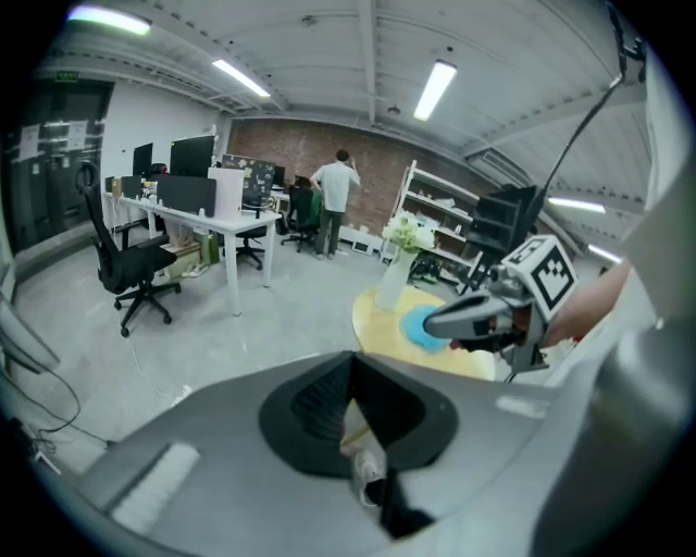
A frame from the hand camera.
Operator: Estimate the camera's range to the point at (424,169).
Robot: 10.0 ft
Operator: Tell me how far it is between the point at (331,214) and the point at (293,177).
Robot: 6.4 ft
Operator: How far off is the point at (469,217) from the point at (308,213)?
Robot: 9.6 ft
Operator: Find the depth of the point at (293,177).
Robot: 11.0 ft
Operator: Give the depth of the point at (289,151) relative to the camera.
Robot: 10.3 ft
Operator: the depth at the point at (308,213)?
Robot: 7.9 ft
Operator: The point at (331,214) or the point at (314,148): which one is farther away from the camera?
Robot: the point at (314,148)
